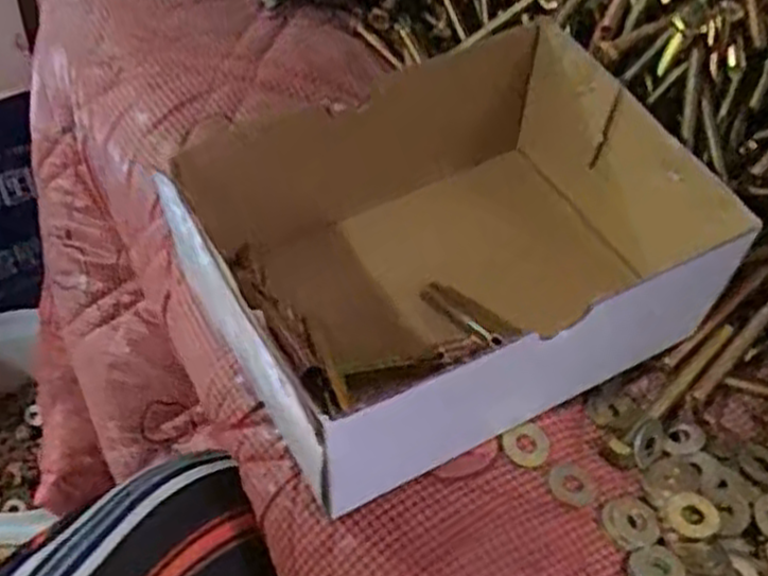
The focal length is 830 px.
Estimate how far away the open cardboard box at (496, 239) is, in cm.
33.0
